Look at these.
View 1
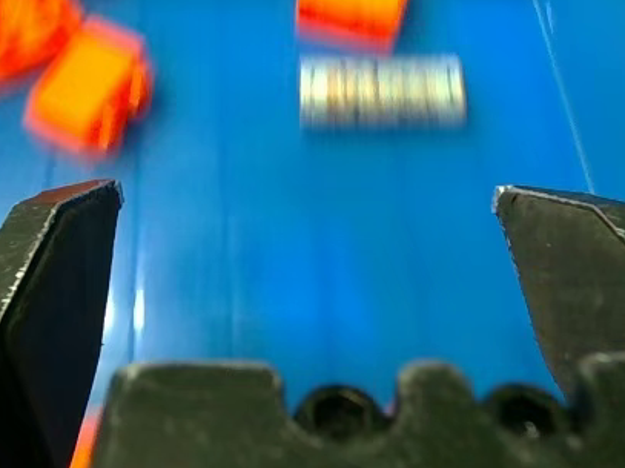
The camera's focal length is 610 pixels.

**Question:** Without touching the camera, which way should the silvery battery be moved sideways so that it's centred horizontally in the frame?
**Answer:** Left

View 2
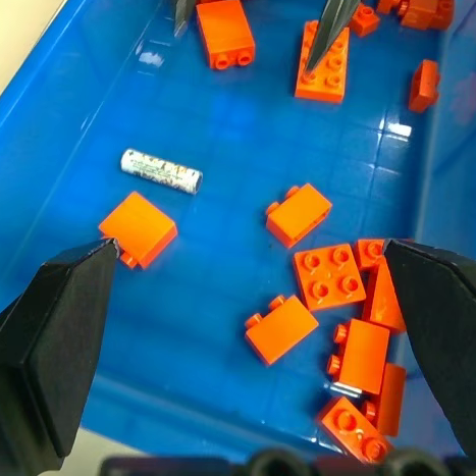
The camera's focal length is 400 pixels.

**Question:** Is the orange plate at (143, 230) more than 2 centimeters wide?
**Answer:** Yes

